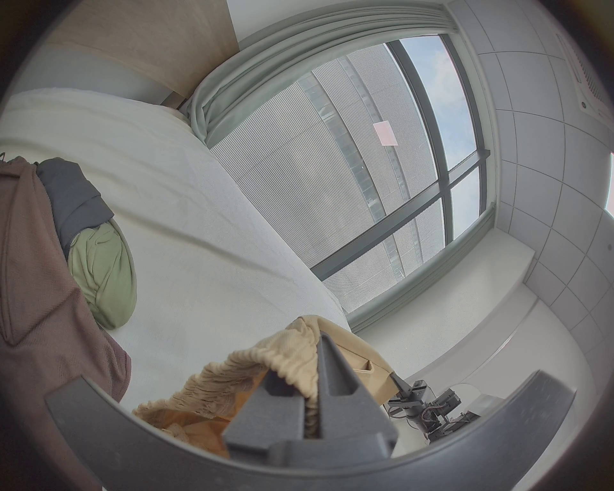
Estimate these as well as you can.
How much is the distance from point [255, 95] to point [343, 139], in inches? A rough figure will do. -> It's about 25 inches.
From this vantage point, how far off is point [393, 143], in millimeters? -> About 1103 millimeters from the camera.
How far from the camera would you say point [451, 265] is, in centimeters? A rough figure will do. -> Around 171 centimeters.
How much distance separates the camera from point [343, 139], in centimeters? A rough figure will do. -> Approximately 103 centimeters.
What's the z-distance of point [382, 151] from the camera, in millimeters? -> Its depth is about 1129 millimeters.
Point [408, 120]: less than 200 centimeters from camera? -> yes
